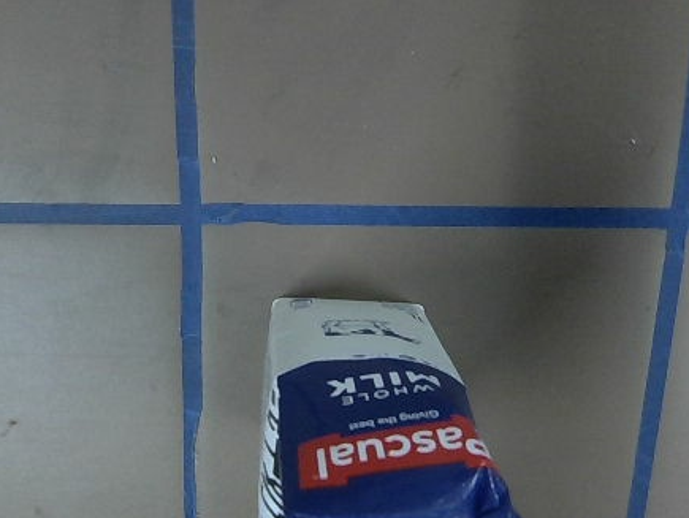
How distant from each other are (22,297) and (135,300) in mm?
55

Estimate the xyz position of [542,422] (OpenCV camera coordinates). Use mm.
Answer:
(103, 86, 388)

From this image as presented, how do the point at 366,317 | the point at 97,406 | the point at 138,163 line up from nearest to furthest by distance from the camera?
the point at 366,317 < the point at 138,163 < the point at 97,406

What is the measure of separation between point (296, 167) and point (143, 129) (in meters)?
0.074

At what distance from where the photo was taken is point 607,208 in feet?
1.190

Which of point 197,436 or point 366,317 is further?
point 197,436

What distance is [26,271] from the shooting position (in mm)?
350

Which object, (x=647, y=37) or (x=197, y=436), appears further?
(x=197, y=436)

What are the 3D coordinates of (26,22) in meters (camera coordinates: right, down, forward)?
(-0.143, -0.106, 0.324)

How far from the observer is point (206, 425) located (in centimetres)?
37.6

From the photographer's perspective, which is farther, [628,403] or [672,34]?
[628,403]

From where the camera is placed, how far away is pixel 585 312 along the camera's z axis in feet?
1.230

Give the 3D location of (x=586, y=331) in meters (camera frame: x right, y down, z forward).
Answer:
(0.123, 0.037, 0.377)

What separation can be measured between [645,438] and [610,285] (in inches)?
3.47

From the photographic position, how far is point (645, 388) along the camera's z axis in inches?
15.24

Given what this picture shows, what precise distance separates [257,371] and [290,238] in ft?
0.234

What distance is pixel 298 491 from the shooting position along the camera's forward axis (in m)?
0.197

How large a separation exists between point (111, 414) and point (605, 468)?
263mm

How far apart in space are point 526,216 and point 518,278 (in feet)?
0.102

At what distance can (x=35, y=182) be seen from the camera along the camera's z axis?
341mm

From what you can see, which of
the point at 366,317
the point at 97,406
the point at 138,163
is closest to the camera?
the point at 366,317

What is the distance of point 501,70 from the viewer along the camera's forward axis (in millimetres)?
344

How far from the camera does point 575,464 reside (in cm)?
39.5
